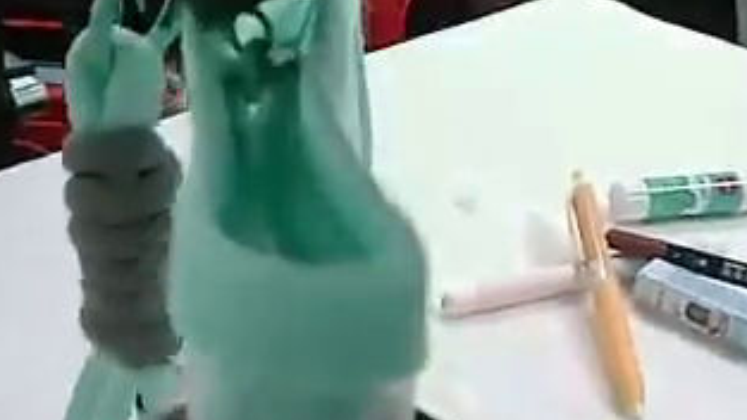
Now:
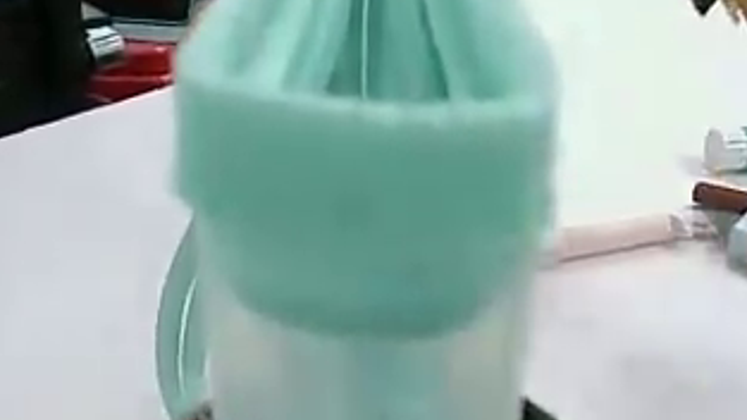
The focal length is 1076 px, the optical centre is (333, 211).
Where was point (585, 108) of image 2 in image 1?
[500, 159]
